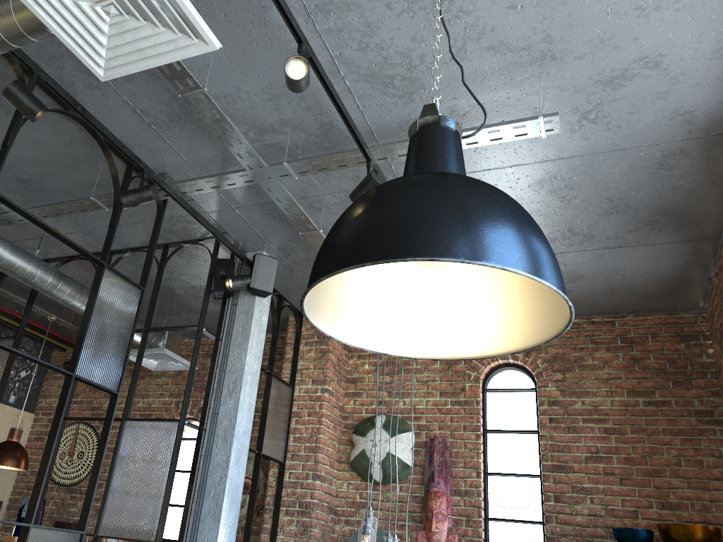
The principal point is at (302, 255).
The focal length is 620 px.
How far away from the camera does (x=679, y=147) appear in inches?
114

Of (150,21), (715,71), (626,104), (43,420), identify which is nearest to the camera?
(150,21)

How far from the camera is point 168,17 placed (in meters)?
2.02

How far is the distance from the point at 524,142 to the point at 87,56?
200 centimetres

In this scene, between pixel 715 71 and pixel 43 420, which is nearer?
pixel 715 71

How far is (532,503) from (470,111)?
2998 mm

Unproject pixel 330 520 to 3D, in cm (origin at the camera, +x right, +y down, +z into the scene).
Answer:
(22, 203, 475)

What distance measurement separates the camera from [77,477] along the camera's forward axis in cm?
598

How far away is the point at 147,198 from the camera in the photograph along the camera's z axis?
3185 millimetres

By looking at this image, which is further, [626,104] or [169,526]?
[169,526]

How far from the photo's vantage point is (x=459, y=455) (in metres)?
4.63

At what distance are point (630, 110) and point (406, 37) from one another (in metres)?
1.07

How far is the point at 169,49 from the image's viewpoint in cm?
207

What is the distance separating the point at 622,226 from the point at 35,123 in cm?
329

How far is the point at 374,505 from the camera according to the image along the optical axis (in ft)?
15.5

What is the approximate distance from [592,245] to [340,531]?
279cm

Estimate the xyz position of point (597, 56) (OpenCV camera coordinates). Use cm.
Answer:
(117, -79, 247)

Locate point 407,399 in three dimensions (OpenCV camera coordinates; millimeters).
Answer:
(844, 1159, 5002)

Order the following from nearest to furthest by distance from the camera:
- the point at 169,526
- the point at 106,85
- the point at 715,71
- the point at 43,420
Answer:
1. the point at 715,71
2. the point at 106,85
3. the point at 169,526
4. the point at 43,420

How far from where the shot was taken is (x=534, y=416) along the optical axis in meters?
4.65

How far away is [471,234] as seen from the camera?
1.05 m

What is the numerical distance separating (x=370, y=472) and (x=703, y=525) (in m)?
2.14

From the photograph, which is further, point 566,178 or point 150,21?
point 566,178
